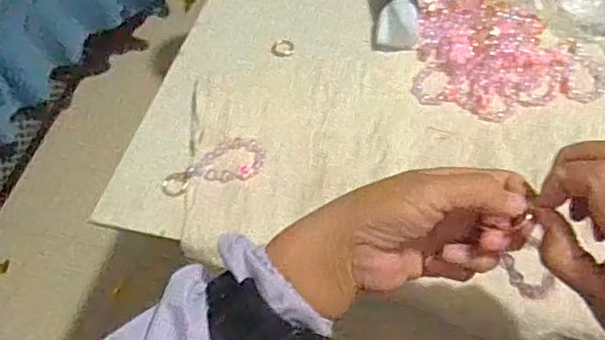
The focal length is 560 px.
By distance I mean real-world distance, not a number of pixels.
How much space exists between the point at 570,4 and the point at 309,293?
0.45 m

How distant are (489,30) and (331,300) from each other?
1.194 ft

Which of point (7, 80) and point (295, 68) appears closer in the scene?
point (295, 68)

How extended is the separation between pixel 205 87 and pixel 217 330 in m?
0.33

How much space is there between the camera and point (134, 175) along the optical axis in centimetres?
55.0

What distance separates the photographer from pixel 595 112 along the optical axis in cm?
52.1

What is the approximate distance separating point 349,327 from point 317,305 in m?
0.17

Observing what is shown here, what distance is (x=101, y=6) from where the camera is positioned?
1.17 m

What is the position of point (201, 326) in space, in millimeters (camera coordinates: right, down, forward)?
(-53, 86, 316)

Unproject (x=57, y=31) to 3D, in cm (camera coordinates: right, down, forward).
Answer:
(-44.7, -25.8, 110.3)

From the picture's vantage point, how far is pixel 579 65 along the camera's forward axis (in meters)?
0.55

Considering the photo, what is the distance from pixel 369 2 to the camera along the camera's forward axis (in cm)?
63.9

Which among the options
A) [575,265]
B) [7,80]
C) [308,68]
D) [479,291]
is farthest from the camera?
[7,80]

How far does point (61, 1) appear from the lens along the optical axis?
1094 millimetres

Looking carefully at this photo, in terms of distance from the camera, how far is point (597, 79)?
53.7 centimetres

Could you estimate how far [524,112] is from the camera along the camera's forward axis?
20.87 inches

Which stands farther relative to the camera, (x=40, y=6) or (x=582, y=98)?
(x=40, y=6)

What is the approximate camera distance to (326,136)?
54.8 cm

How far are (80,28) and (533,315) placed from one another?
101.8 cm

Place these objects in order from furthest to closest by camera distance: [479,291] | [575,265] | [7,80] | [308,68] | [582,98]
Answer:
[7,80] → [308,68] → [582,98] → [479,291] → [575,265]

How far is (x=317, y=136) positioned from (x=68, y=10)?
0.77 metres

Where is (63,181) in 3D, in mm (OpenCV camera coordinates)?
(-483, 23, 1220)

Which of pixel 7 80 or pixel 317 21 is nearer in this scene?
pixel 317 21
